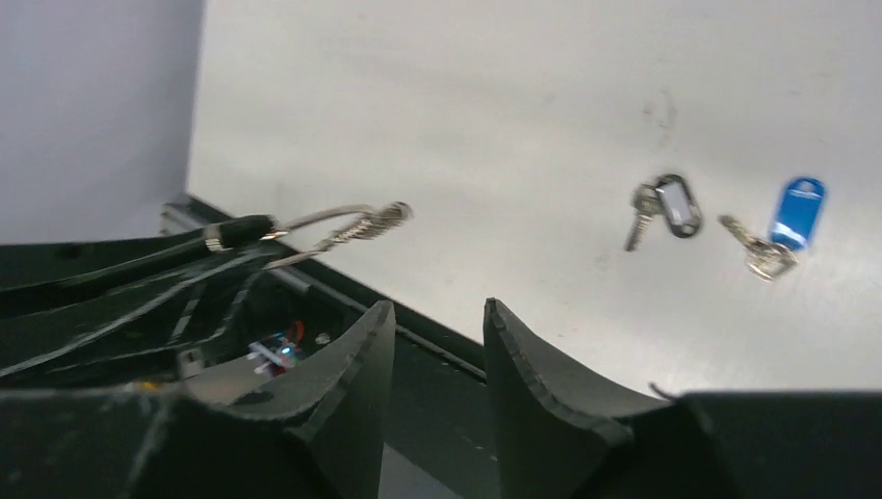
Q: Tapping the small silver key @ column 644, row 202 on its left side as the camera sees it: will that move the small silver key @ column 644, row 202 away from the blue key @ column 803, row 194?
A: no
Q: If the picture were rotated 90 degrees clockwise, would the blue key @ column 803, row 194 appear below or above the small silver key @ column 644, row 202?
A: below
